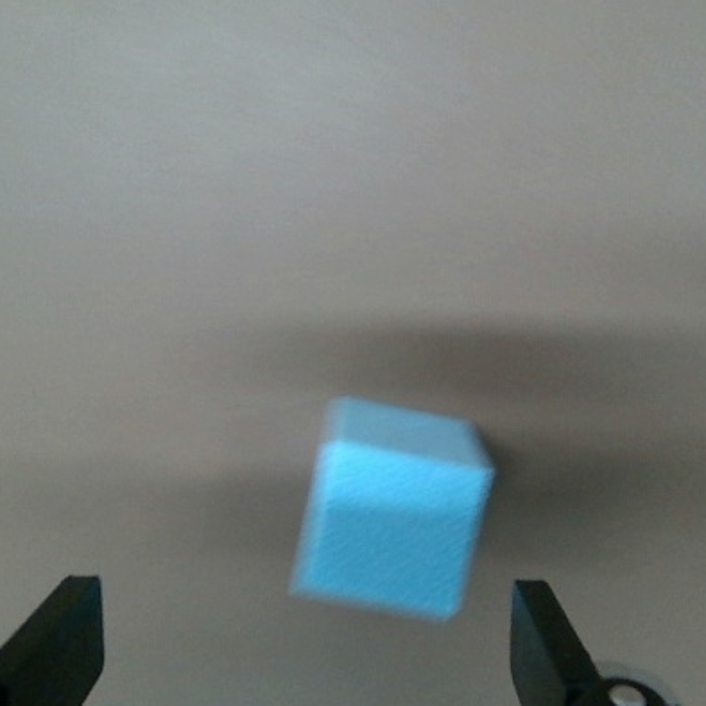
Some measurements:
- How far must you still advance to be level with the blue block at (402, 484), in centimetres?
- Still 6.5 centimetres.
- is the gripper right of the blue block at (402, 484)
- no
